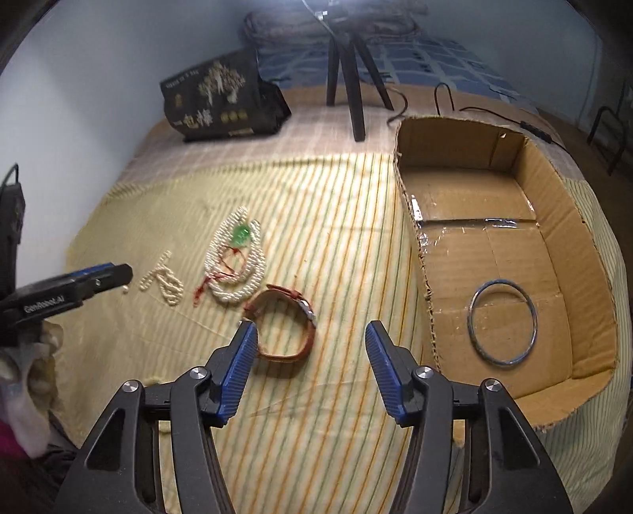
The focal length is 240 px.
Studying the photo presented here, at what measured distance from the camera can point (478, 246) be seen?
0.178 meters

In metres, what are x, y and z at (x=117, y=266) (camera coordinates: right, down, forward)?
(-0.166, 0.003, 0.159)

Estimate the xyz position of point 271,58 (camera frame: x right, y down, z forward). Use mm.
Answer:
(-164, -820, 712)

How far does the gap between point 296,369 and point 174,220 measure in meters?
0.244

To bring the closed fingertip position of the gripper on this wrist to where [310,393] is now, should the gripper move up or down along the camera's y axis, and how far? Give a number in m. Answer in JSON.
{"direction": "down", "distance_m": 0.058}

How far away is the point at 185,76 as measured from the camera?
281 millimetres

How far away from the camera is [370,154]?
26.0 centimetres

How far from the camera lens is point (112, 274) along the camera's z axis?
0.151 m

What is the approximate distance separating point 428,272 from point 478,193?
4.54 inches

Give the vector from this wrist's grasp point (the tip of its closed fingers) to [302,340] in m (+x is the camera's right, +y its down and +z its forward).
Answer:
(-0.008, 0.023, 0.050)

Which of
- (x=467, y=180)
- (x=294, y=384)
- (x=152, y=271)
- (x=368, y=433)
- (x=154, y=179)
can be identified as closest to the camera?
(x=368, y=433)

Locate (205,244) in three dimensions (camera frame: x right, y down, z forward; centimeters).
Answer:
(-11.6, -2.0, 24.9)

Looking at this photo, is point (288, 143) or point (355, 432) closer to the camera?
point (355, 432)

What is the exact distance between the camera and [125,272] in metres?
0.166

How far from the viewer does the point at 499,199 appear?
7.61 inches

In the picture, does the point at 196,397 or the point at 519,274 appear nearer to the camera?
the point at 196,397

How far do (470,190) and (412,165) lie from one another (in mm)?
70

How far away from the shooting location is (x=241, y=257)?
22.9cm

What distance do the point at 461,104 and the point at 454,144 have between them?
229 millimetres

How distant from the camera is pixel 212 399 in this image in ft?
0.219

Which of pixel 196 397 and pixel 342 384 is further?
pixel 342 384

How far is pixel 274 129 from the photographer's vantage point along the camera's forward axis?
0.333 metres

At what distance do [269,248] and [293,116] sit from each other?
10.45 inches

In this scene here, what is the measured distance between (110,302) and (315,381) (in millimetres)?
288

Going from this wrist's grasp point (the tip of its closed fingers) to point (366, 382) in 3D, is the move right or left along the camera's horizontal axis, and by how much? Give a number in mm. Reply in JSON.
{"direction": "right", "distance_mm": 37}

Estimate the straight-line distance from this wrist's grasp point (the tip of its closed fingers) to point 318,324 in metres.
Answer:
0.055

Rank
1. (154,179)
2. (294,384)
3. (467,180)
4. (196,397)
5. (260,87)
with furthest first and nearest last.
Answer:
1. (154,179)
2. (260,87)
3. (467,180)
4. (294,384)
5. (196,397)
